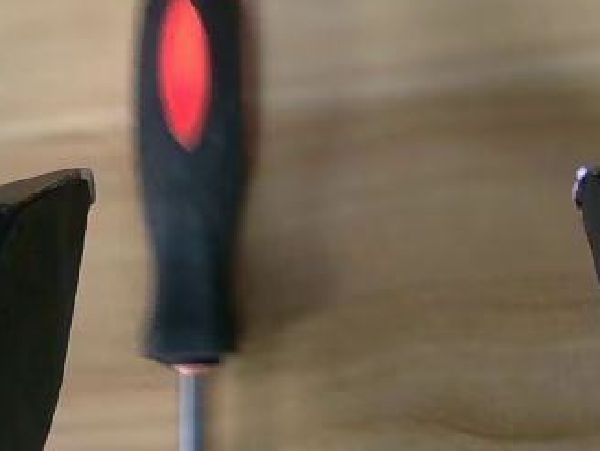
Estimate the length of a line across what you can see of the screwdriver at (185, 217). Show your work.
True size ~ 2.0 cm
Edge pixels: (146, 217), (240, 217)
Apparent size = 240 - 146 = 94 px
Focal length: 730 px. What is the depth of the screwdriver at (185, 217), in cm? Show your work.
Depth = focal length * true size / apparent size = 730 * 2.0 / 94 = 15.5 cm
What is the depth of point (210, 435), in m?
0.145
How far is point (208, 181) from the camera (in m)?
0.152
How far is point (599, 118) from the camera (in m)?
0.156
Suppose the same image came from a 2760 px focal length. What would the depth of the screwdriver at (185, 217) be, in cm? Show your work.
Depth = focal length * true size / apparent size = 2760 * 2.0 / 94 = 58.7 cm
